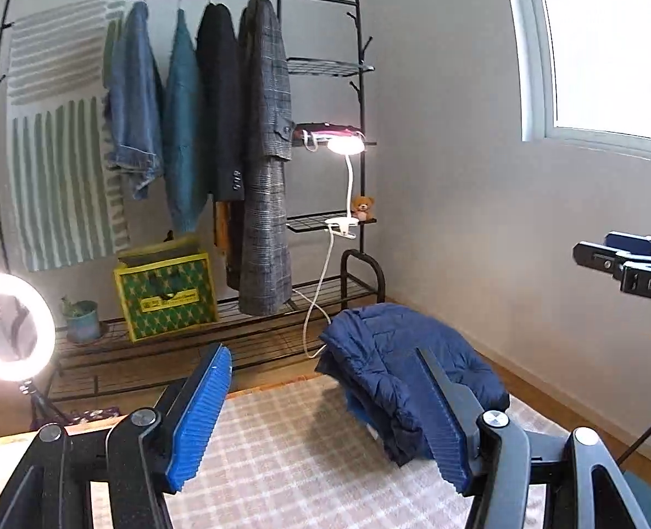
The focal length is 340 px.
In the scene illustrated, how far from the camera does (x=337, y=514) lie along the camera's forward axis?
1.363 ft

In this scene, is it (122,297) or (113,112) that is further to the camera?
(122,297)

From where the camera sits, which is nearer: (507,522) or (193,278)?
(507,522)

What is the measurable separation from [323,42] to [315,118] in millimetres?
349

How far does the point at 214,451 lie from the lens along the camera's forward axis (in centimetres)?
53.4

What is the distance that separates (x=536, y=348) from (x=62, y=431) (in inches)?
54.20

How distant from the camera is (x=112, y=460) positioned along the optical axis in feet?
0.178

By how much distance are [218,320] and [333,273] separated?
735 mm

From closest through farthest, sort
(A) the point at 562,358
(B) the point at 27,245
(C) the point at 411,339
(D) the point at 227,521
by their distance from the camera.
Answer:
(D) the point at 227,521, (C) the point at 411,339, (B) the point at 27,245, (A) the point at 562,358

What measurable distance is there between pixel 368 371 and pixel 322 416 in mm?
203

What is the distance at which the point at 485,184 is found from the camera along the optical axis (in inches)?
48.10

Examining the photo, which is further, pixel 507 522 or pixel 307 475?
pixel 307 475

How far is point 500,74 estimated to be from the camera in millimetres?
1038

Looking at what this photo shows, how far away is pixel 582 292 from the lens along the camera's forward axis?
35.54 inches

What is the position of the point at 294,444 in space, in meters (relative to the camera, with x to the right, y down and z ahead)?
(-0.056, 0.333, 0.562)

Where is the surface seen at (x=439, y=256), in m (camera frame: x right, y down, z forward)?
(0.534, -0.039, 1.516)

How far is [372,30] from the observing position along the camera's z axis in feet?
5.161

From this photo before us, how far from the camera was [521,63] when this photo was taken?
0.932 meters

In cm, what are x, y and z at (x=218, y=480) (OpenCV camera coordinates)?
(-18.2, 37.2, 47.3)

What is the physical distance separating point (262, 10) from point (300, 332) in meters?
1.340

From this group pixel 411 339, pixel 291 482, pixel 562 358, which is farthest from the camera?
pixel 562 358

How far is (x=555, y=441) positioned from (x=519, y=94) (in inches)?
52.40

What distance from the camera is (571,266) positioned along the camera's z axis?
0.937 meters
